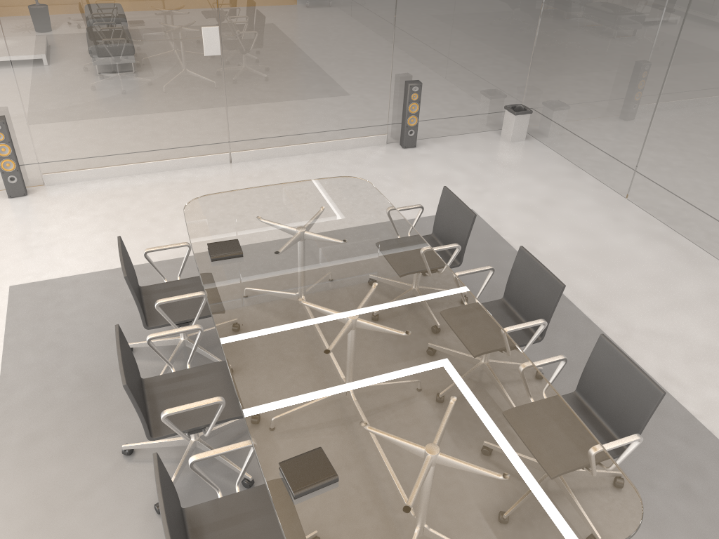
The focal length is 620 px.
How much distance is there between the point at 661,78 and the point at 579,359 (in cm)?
283

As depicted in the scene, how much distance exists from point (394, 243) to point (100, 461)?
2.03 m

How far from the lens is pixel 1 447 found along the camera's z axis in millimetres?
3309

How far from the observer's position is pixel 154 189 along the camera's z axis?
575 centimetres

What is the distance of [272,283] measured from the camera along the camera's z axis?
3404mm

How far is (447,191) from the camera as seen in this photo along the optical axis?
4237 mm

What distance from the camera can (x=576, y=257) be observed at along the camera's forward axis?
5.10m

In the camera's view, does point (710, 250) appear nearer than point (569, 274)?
No

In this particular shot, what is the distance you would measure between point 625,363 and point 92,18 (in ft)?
15.7

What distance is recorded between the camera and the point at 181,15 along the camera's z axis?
535cm

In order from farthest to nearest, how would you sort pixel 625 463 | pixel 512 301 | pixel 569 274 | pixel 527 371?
pixel 569 274 → pixel 512 301 → pixel 625 463 → pixel 527 371

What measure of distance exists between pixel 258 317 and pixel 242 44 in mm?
3452

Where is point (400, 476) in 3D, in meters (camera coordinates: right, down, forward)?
(0.16, 0.80, 2.41)

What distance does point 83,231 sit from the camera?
16.7 feet

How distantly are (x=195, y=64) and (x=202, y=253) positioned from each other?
2.72 m

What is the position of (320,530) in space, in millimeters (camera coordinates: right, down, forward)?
(-138, 926, 2204)

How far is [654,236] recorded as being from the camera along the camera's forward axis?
17.8 ft

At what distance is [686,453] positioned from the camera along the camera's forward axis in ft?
11.4

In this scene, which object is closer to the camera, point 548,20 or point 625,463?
point 625,463

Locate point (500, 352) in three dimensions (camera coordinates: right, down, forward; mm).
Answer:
(682, 403, 3017)

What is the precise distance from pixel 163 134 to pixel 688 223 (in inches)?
189

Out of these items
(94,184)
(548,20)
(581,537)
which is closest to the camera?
(581,537)
